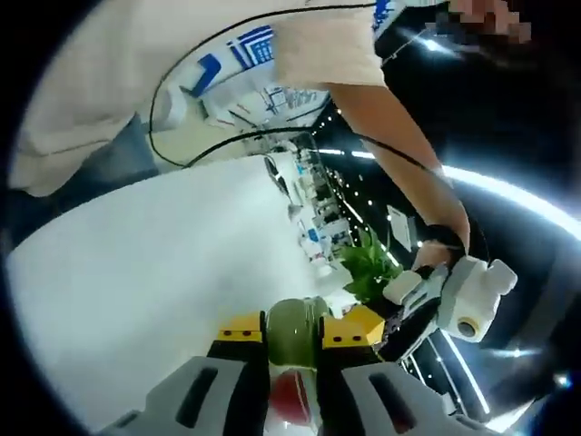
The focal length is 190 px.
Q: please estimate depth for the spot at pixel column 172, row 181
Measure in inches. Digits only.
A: 5.4
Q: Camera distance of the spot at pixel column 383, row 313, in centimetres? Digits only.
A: 12.4
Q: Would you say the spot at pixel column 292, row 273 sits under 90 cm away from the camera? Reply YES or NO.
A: YES
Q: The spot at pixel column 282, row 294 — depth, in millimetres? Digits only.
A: 309
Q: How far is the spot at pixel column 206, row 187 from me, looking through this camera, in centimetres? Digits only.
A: 19.6
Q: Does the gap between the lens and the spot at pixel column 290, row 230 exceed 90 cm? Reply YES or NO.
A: NO
